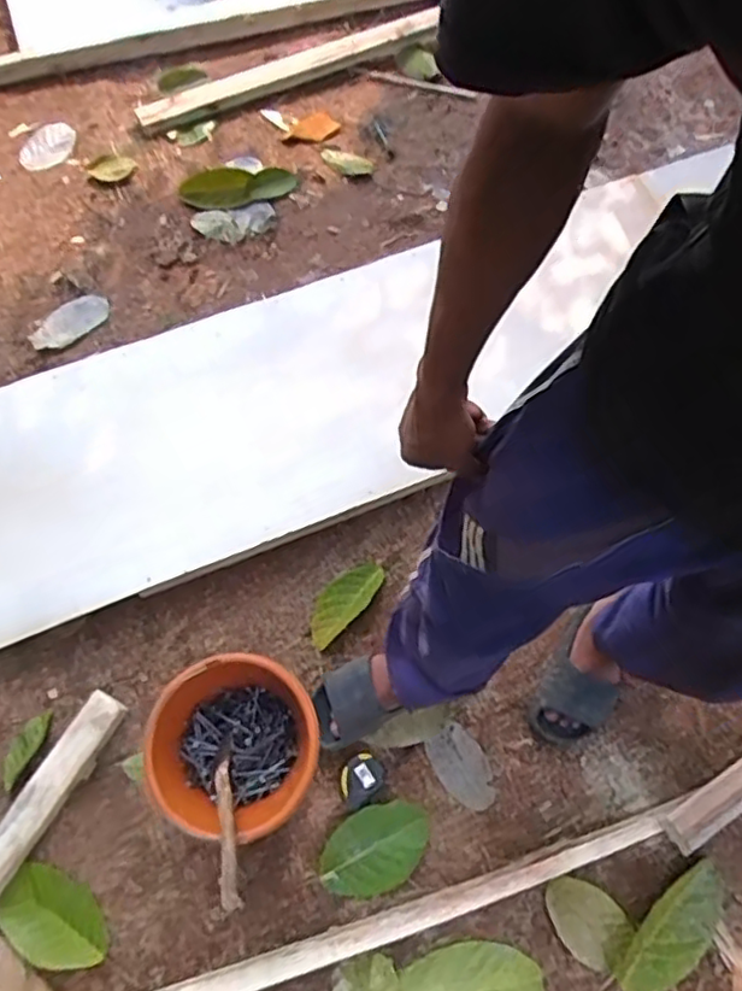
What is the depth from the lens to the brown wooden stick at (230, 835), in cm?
101.1
